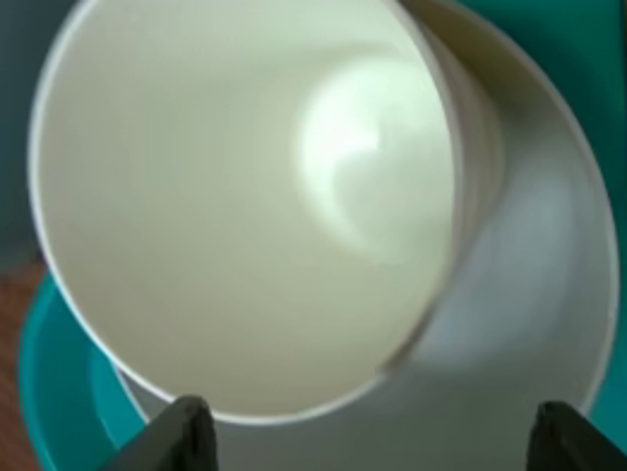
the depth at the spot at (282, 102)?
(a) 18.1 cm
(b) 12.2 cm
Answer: (a)
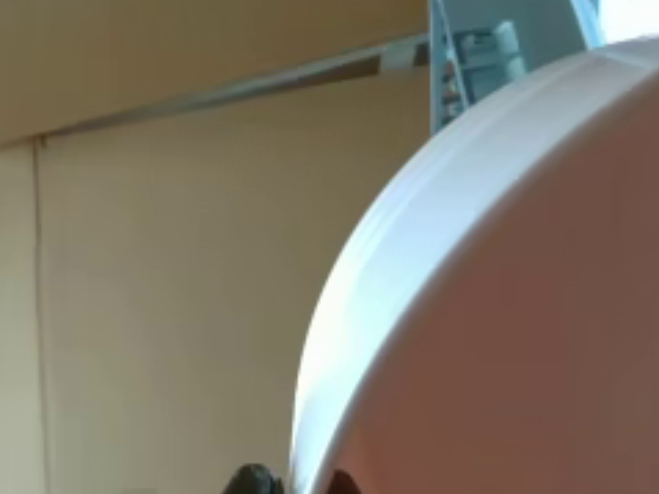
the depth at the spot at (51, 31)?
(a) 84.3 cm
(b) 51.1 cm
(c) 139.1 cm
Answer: (a)
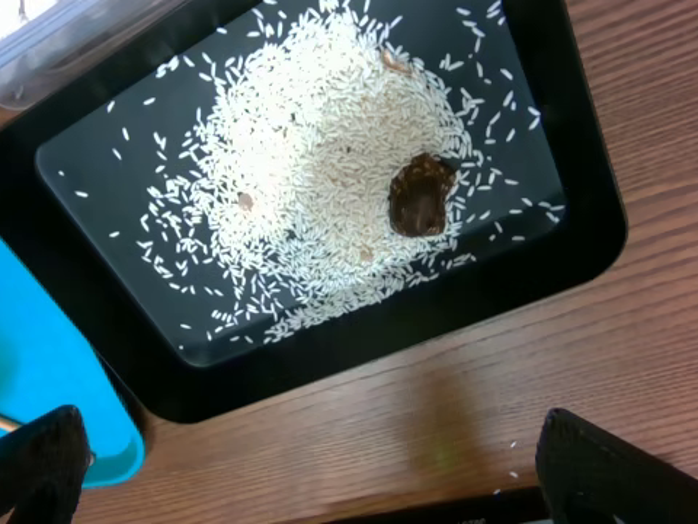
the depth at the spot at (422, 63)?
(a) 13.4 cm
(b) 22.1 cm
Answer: (b)
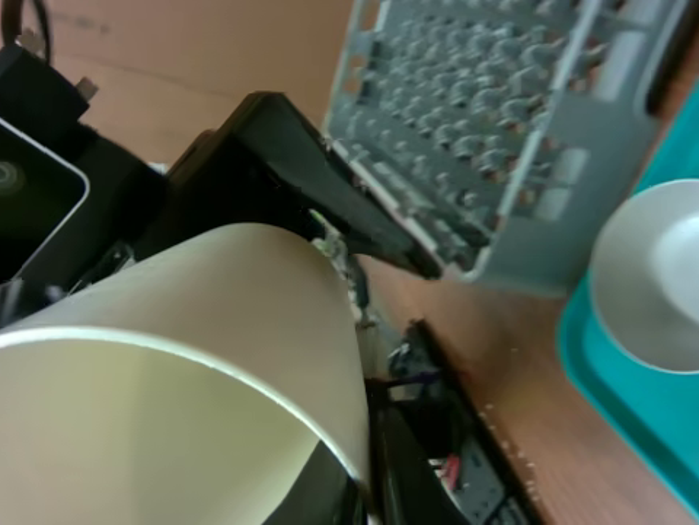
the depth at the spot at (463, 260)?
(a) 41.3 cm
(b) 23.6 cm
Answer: (a)
